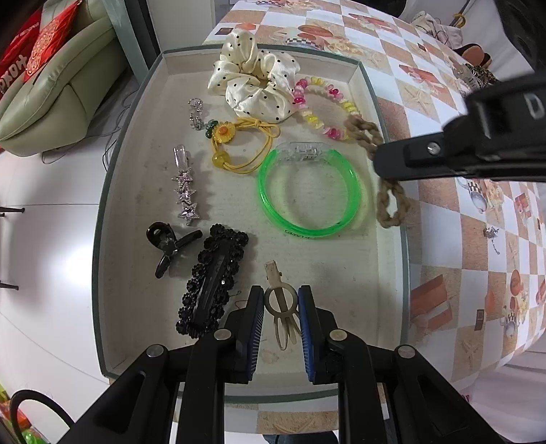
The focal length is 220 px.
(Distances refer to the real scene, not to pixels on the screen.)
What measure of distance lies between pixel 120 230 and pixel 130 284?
0.041 meters

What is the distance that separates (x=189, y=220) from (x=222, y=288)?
2.06 inches

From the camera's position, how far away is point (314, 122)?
17.2cm

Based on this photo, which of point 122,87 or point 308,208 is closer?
point 308,208

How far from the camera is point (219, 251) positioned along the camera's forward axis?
0.144 metres

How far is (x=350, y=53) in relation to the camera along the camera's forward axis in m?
0.232

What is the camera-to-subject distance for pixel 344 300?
150 mm

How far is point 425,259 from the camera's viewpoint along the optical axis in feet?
0.552

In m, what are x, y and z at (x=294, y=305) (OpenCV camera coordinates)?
(0.012, 0.048, 0.122)

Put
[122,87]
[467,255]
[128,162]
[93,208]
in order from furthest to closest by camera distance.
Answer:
[122,87] → [93,208] → [467,255] → [128,162]

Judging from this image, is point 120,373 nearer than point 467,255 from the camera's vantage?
Yes

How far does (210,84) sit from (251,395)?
243mm

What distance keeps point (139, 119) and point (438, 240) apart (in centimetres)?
29.8

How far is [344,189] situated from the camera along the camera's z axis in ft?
0.562

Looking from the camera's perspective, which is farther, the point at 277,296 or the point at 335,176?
the point at 335,176

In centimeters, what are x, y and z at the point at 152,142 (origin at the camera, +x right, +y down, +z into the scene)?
(-10.7, -7.2, 16.8)

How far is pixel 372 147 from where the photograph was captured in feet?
0.362

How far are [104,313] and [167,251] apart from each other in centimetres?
6.7

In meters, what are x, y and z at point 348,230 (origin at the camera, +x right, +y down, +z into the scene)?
(0.058, 0.006, 0.163)

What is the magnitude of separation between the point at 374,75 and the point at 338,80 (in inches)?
2.68

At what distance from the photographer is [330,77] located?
0.206 metres

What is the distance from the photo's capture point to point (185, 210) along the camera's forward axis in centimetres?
14.9

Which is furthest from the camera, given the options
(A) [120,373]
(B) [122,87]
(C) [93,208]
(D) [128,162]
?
(B) [122,87]
